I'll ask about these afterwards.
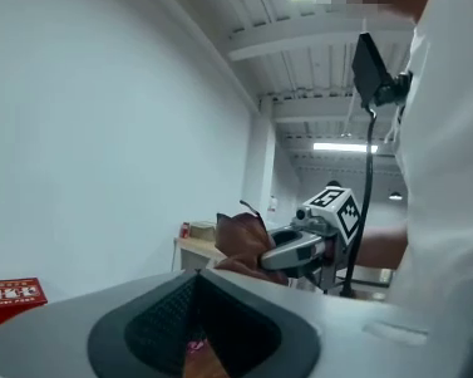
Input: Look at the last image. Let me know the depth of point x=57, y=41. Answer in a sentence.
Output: By my estimate, point x=57, y=41 is 470 mm from the camera.
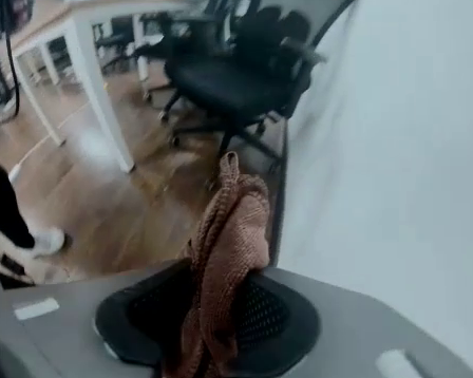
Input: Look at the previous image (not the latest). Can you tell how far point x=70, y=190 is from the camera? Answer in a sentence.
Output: The camera sees point x=70, y=190 at a depth of 638 mm.
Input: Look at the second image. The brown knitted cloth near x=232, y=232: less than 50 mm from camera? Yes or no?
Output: No
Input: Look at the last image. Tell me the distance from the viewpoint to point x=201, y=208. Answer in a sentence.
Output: Point x=201, y=208 has a depth from the camera of 671 mm.
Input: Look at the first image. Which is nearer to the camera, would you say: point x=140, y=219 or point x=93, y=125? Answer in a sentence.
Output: Looking at point x=140, y=219 and point x=93, y=125, the camera sits closer to point x=93, y=125.
